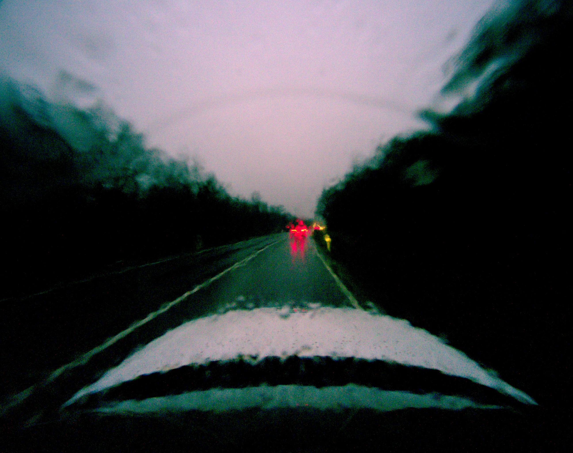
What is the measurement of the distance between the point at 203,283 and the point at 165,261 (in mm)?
5697

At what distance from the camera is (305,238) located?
1182 inches

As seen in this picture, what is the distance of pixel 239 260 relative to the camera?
949cm

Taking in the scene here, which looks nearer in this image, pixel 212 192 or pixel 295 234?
pixel 295 234

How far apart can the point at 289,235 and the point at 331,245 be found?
1583 cm

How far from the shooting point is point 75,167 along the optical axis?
12.1m

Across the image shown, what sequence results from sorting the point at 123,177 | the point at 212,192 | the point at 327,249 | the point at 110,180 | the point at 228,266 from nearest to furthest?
1. the point at 228,266
2. the point at 327,249
3. the point at 123,177
4. the point at 110,180
5. the point at 212,192

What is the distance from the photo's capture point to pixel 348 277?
6.87 m

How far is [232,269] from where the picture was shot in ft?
26.5

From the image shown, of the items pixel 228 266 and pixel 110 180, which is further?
pixel 110 180

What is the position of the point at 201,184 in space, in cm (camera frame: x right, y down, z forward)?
(-1344, -608, 3231)

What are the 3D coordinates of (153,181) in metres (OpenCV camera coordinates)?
(-18.19, -5.68, 28.43)

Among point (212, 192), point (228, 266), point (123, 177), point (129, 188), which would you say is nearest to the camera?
point (228, 266)

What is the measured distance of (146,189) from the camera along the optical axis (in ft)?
74.8

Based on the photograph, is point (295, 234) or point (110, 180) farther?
point (295, 234)

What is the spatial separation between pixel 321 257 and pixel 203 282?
20.1 feet

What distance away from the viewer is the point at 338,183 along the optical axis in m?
30.5

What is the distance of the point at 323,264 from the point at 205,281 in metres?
4.70

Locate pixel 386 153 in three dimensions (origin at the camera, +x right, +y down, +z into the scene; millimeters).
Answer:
(2141, -1576, 4802)

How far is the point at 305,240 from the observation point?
98.4 feet

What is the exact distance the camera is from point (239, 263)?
30.1 ft

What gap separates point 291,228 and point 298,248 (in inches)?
118

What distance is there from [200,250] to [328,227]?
9087mm
